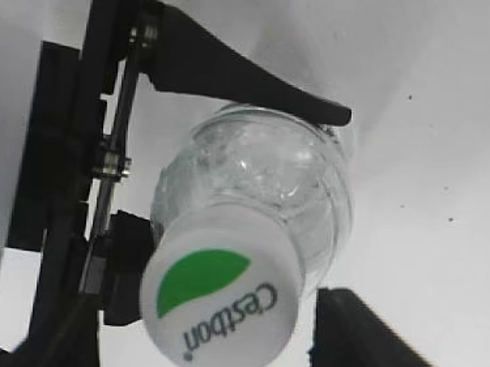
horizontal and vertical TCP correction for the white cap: right by 3 millimeters, up by 12 millimeters
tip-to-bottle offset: right by 9 millimeters, up by 19 millimeters, forward by 15 millimeters
